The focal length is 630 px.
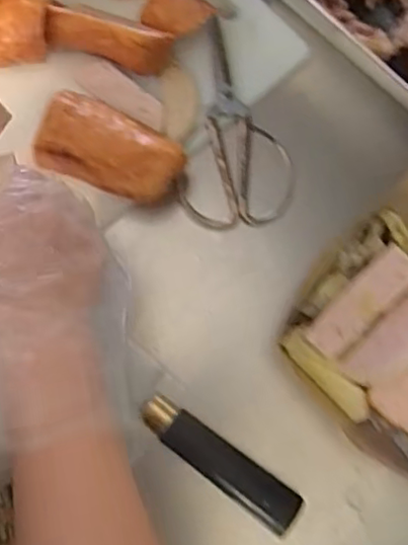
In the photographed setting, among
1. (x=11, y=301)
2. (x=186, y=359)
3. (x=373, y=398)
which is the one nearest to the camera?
(x=11, y=301)

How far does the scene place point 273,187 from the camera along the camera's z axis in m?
0.500

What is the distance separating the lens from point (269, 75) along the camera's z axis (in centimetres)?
52.1

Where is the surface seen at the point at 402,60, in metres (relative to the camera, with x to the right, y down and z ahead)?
(0.168, -0.179, 0.519)

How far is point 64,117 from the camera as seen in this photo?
1.507 ft

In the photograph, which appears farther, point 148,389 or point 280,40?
point 280,40

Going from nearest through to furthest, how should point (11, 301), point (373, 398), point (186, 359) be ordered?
1. point (11, 301)
2. point (373, 398)
3. point (186, 359)

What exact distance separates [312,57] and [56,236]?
285 millimetres

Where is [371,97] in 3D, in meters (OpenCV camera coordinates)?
(0.139, -0.145, 0.512)

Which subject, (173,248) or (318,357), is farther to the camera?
(173,248)

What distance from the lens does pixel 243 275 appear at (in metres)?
0.493

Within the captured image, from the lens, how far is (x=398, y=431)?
1.481 ft

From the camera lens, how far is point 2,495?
39.7cm

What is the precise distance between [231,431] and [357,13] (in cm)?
36.0

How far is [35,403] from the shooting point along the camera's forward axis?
0.330 m

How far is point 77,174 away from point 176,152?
0.076 meters

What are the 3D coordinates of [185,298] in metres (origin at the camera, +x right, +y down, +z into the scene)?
(-0.014, 0.019, 0.493)

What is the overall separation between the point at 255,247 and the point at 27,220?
7.44 inches

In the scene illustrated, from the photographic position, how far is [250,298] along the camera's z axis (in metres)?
0.496

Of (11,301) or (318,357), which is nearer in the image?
(11,301)

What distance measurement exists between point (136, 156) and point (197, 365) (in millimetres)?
168

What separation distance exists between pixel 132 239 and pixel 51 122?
0.366 feet

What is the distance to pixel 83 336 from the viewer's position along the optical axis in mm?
359
